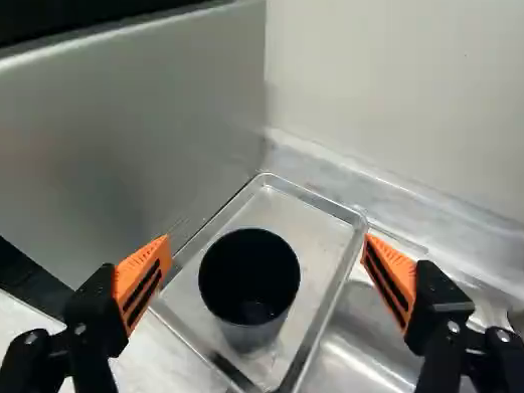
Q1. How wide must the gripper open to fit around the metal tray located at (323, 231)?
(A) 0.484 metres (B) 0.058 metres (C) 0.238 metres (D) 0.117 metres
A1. C

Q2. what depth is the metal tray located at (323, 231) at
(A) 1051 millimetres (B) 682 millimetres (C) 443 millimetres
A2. C

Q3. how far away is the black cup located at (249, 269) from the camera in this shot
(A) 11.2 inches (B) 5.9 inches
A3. A

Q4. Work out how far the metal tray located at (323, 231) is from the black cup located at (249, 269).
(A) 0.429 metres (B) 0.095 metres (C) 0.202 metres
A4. C

